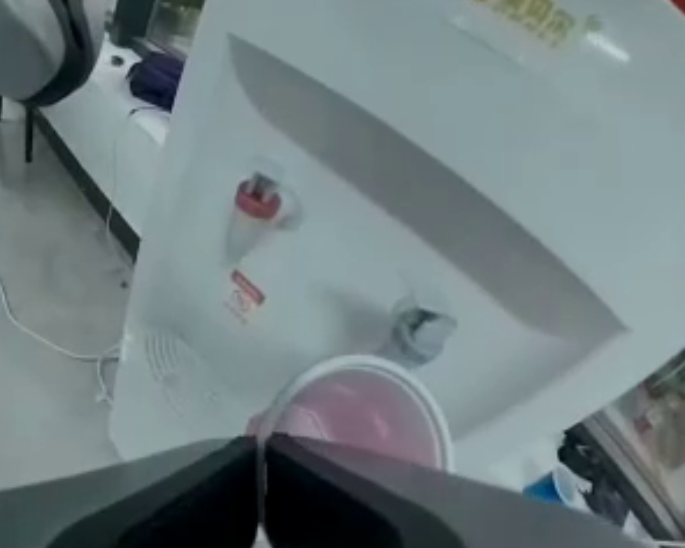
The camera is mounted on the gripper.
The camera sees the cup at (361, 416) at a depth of 136 millimeters.
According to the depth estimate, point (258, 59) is 167 millimeters from the camera.
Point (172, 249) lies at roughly 257 millimeters from the camera.
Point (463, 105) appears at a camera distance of 128 millimeters.
